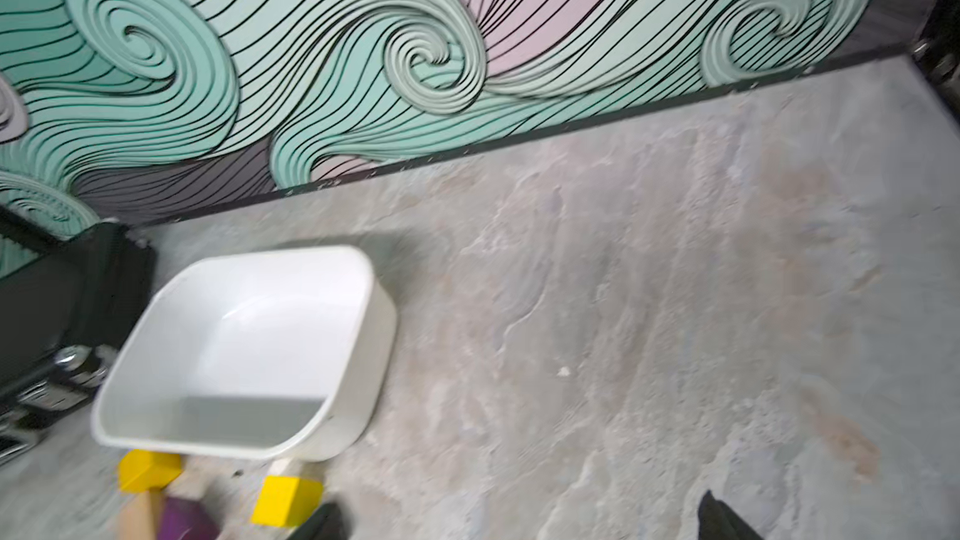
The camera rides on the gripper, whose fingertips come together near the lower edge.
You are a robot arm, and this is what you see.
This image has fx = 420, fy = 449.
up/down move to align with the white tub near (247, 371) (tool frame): Down: 160 mm.
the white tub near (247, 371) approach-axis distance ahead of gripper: 259 mm.
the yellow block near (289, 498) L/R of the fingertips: Left.
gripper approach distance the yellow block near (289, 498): 142 mm.
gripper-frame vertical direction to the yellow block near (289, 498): Down.
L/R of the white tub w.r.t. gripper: Left.
